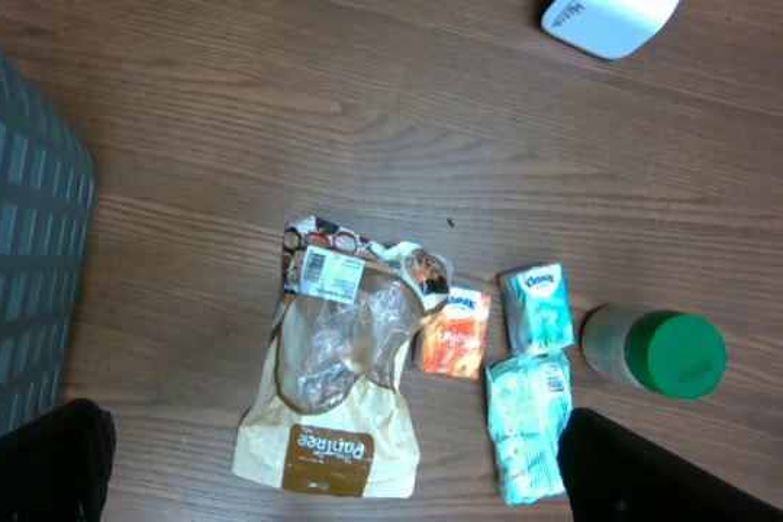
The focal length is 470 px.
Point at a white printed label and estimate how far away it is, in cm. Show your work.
Location: (332, 270)
Opposite edges: (302, 268), (359, 282)
Size in the image = √((359 - 302)² + (282 - 268)²) = 59 px
Real size ≈ 4.7 cm
Distance = focal length × real size / size in the image = 470 × 4.7 / 59 = 37.4 cm
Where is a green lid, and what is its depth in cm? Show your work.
Location: (676, 348)
Opposite edges: (669, 394), (683, 313)
Size in the image = √((683 - 669)² + (394 - 313)²) = 82 px
Real size ≈ 6.3 cm
Distance = focal length × real size / size in the image = 470 × 6.3 / 82 = 36.1 cm
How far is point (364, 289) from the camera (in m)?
0.373
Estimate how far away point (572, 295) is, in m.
0.435
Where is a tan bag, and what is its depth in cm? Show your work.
Location: (325, 437)
Opposite edges: (318, 493), (376, 242)
Size in the image = √((376 - 318)² + (493 - 242)²) = 258 px
Real size ≈ 21.2 cm
Distance = focal length × real size / size in the image = 470 × 21.2 / 258 = 38.6 cm
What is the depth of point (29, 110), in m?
0.251
